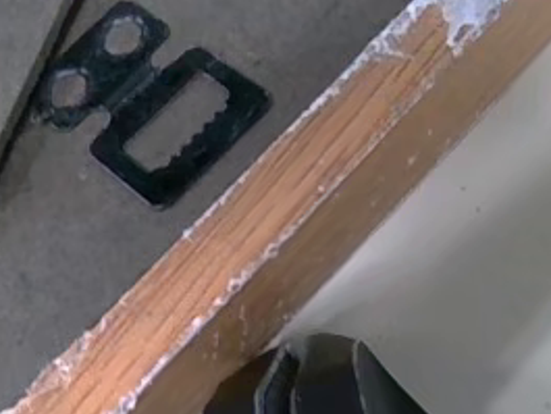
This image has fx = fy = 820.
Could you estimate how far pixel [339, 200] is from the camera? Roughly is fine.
Close to 0.09 metres.
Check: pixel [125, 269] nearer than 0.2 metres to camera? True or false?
true
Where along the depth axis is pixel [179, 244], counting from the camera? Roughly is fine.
It's about 0.09 metres away.
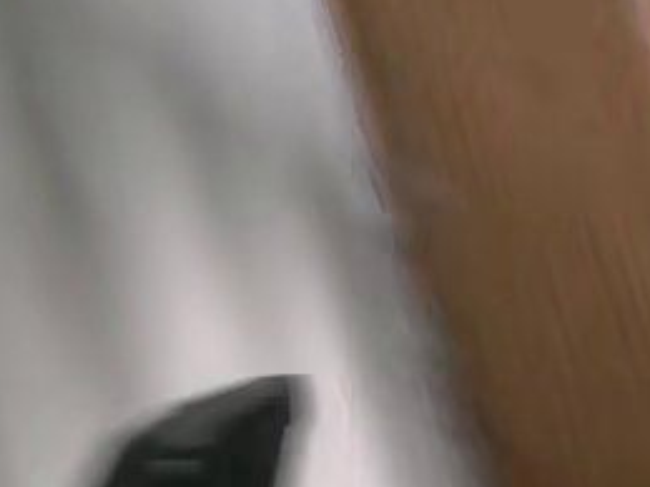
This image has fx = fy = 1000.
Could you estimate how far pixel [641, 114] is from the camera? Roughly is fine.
Close to 0.07 metres.
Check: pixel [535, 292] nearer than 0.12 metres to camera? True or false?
true
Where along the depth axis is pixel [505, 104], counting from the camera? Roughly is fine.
It's about 0.07 metres away.
